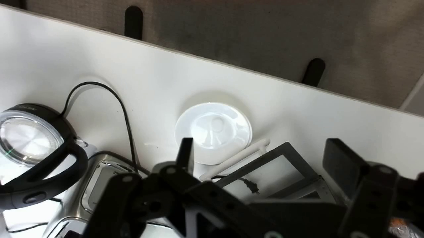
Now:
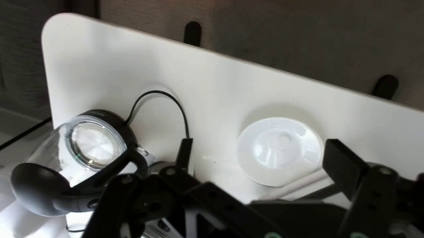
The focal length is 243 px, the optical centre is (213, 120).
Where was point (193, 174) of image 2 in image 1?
[137, 160]
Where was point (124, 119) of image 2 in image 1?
[59, 111]
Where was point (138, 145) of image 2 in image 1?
[77, 137]
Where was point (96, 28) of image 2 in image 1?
[17, 18]
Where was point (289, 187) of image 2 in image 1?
[225, 164]
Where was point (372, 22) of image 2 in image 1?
[301, 10]
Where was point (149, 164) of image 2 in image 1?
[89, 155]
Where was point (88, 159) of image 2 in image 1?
[22, 155]
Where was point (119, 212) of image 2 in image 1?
on the gripper
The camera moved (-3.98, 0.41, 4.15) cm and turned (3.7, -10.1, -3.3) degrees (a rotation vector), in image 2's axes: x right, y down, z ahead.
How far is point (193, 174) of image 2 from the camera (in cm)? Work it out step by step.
Same point in image 1: (137, 160)
Lens distortion: small
Without the rotation = (137, 160) rotated by (-3.7, 10.1, 3.3) degrees = (179, 171)
Shift in x = 179 - 193 = -14 px
Pixels from centre = 179 - 213 = -34 px
Depth = (focal length * move right - pixels from centre * move ahead) / shift = (243 * (-3.98) - (-34) * 4.15) / (-14) = (-967.14 - (-141.1)) / (-14) = -826.04 / (-14) = 59.0 cm
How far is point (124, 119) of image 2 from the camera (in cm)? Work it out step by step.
Same point in image 1: (59, 111)
Lens distortion: small
Without the rotation = (59, 111) rotated by (-3.7, 10.1, 3.3) degrees = (114, 120)
Shift in x = 114 - 124 = -10 px
Pixels from centre = 114 - 213 = -99 px
Depth = (focal length * move right - pixels from centre * move ahead) / shift = (243 * (-3.98) - (-99) * 4.15) / (-10) = (-967.14 - (-410.85)) / (-10) = -556.29 / (-10) = 55.6 cm
